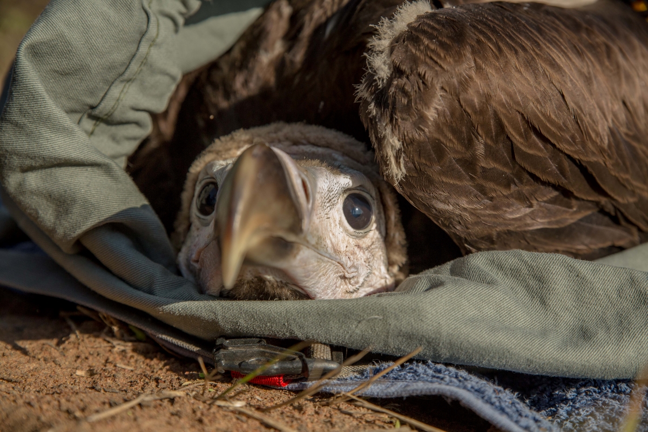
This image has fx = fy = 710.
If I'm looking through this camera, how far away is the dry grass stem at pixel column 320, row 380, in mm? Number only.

302

